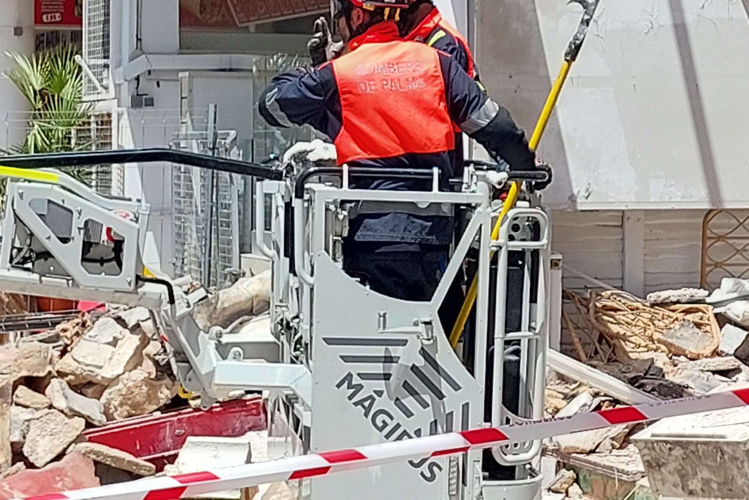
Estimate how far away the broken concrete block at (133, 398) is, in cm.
1003.9
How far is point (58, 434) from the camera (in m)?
9.648
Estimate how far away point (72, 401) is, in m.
10.023
